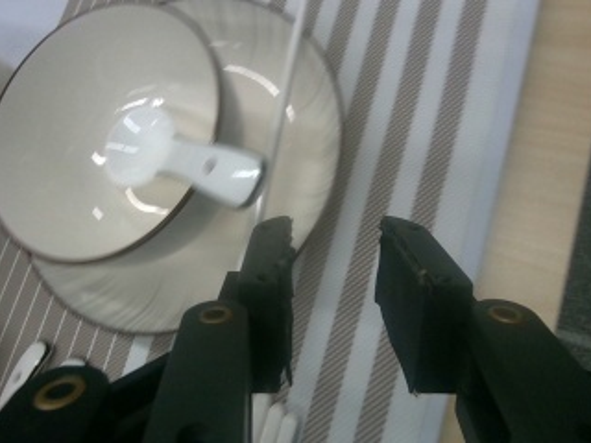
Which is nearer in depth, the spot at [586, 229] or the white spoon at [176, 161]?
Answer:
the white spoon at [176, 161]
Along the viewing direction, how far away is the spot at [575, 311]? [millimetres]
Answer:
711mm
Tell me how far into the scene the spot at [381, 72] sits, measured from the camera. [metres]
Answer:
0.216m
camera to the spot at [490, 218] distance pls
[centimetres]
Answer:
18.5cm
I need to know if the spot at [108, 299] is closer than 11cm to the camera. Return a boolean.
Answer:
false
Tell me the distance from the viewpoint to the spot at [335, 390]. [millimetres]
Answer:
184mm
